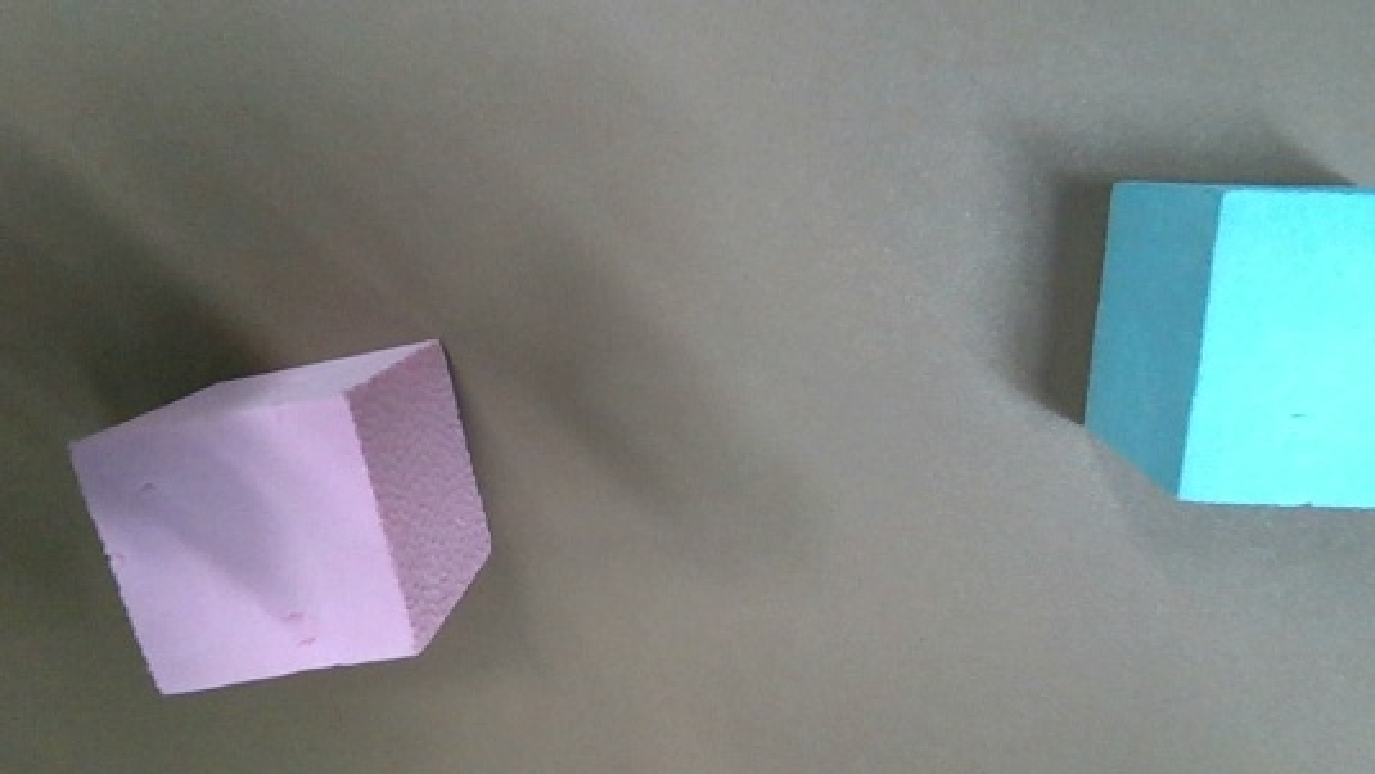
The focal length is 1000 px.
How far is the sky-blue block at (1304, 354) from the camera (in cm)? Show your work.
Physical size ≈ 6.1 cm
Opposite edges: (1299, 506), (1310, 190)
Size in pixels = √((1310 − 1299)² + (506 − 190)²) = 316 px
Depth = focal length × physical size / size in pixels = 1000 × 6.1 / 316 = 19.3 cm
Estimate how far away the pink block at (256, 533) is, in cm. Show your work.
Physical size ≈ 8.1 cm
Opposite edges: (115, 569), (474, 480)
Size in pixels = √((474 − 115)² + (569 − 480)²) = 370 px
Depth = focal length × physical size / size in pixels = 1000 × 8.1 / 370 = 21.9 cm
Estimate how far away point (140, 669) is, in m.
0.281
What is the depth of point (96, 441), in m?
0.198
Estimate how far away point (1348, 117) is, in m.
0.226
